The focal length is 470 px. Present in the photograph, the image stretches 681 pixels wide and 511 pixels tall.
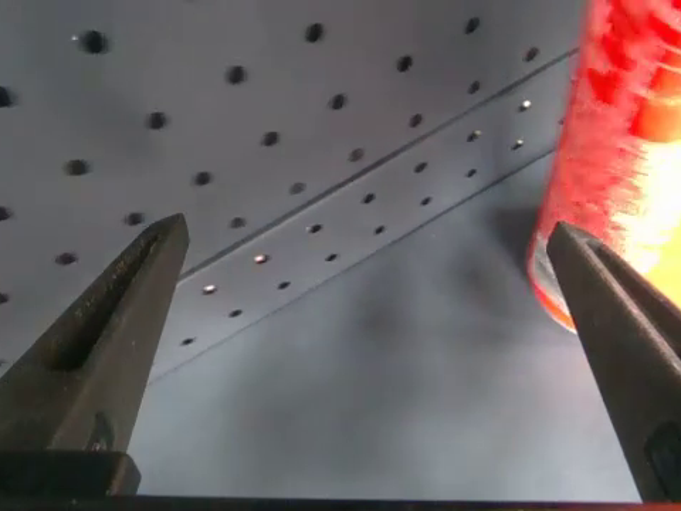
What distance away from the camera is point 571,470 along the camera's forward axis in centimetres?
16.3

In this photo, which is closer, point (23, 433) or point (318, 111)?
point (23, 433)

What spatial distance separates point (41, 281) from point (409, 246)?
148 millimetres

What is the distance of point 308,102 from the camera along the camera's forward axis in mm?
144

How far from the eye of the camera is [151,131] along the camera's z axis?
0.127 metres

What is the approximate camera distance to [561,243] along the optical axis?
120 mm

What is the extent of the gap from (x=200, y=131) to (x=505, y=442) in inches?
5.98

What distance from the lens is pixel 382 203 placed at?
7.70 inches

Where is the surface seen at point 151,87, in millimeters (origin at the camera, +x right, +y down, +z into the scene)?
(-49, -44, 118)

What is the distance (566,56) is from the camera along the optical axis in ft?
0.597

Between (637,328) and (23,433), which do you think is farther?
(637,328)

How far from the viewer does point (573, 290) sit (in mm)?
114

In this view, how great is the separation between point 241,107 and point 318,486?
14.1cm

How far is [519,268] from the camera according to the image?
20.5 centimetres

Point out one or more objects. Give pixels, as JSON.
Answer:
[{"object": "red can", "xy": [670, 156]}]

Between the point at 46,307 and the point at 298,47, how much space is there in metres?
0.118

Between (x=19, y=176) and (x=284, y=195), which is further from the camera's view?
(x=284, y=195)

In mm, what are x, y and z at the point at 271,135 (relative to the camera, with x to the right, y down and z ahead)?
(-22, -38, 149)
